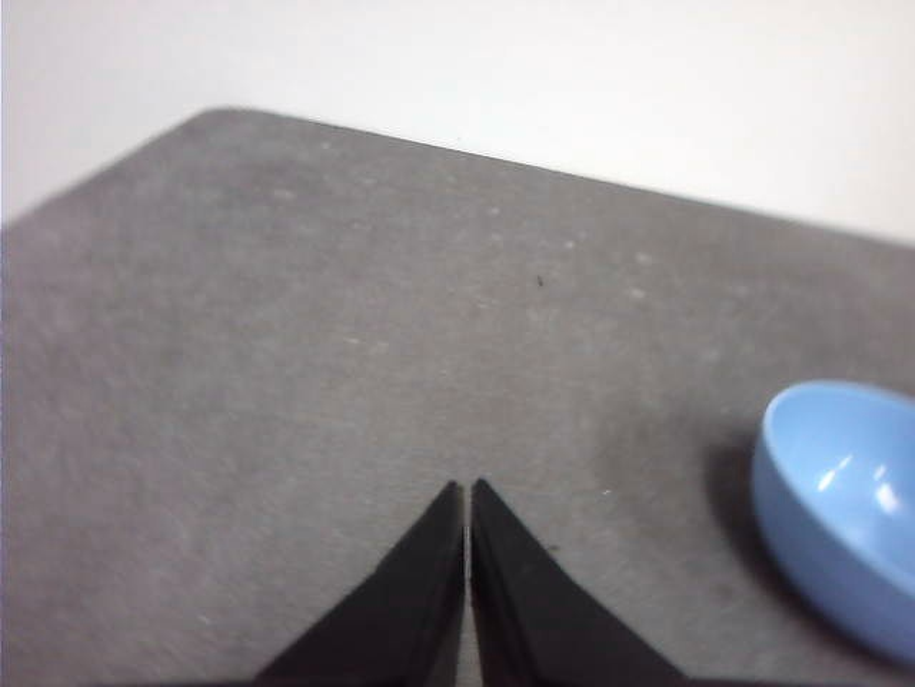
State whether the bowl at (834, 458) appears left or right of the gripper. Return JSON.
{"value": "right"}

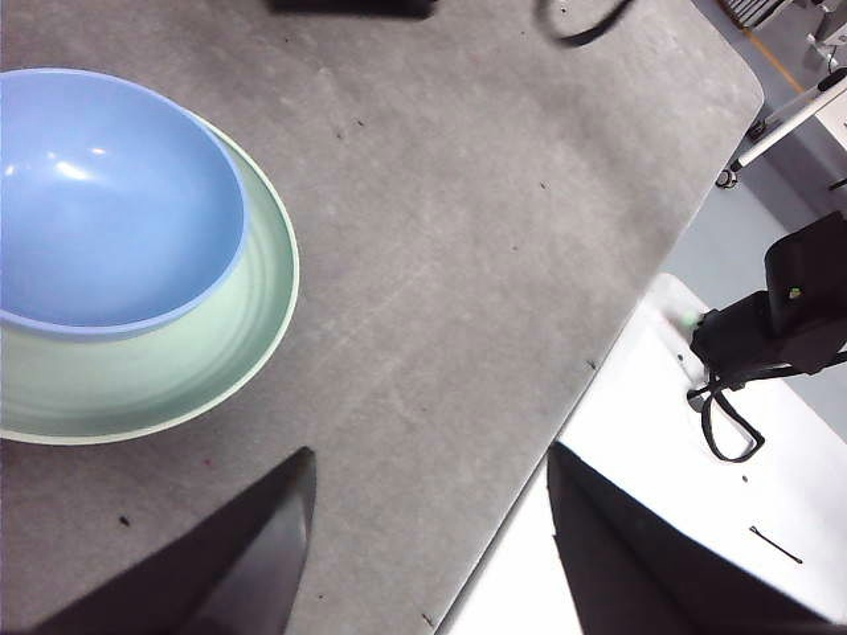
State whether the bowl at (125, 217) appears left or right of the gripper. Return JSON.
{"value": "left"}

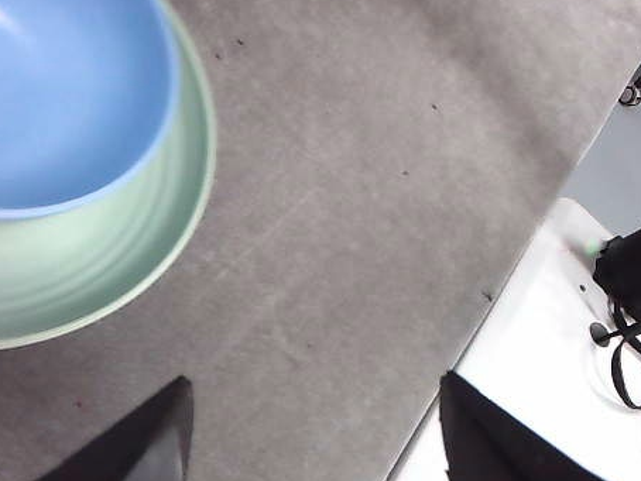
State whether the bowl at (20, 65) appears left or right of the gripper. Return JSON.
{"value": "left"}

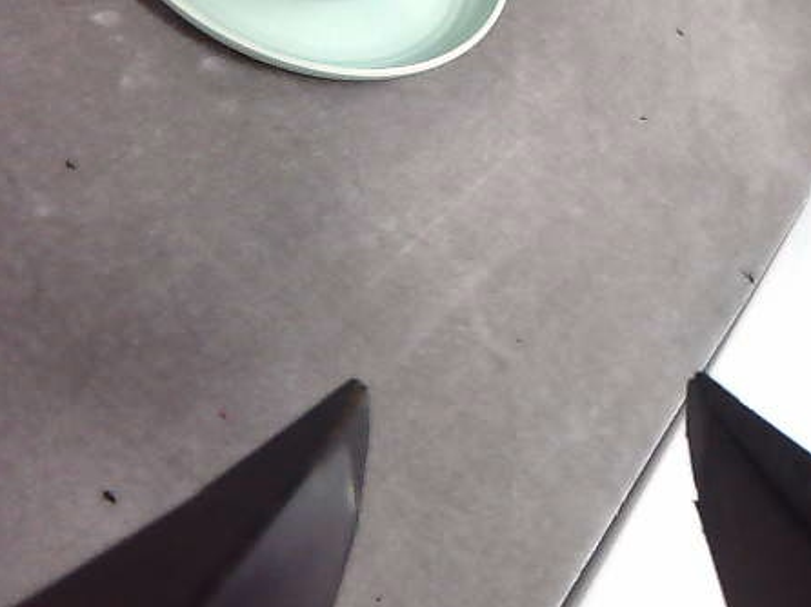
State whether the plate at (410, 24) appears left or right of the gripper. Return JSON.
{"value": "left"}

